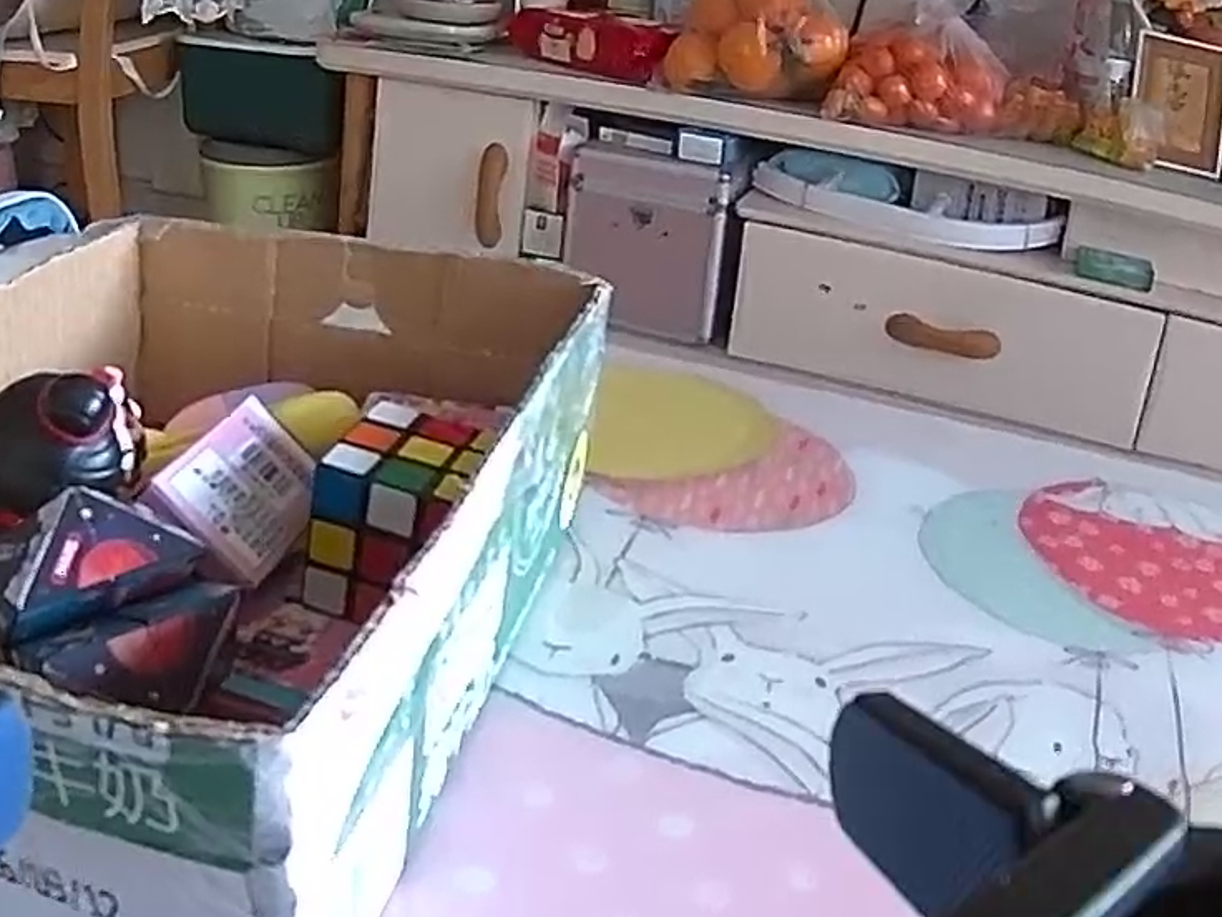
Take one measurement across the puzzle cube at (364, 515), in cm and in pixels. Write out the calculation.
Real size ≈ 6.5 cm
Opposite edges: (302, 596), (442, 416)
Apparent size = √((442 - 302)² + (596 - 416)²) = 228 px
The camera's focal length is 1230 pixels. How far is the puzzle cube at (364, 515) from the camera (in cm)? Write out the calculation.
Depth = focal length · real size / apparent size = 1230 · 6.5 / 228 = 35.1 cm
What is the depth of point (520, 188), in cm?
147.3
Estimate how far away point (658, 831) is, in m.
0.321
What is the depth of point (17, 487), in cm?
32.6
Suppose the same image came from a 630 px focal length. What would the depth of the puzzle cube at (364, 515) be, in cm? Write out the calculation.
Depth = focal length · real size / apparent size = 630 · 6.5 / 228 = 18.0 cm
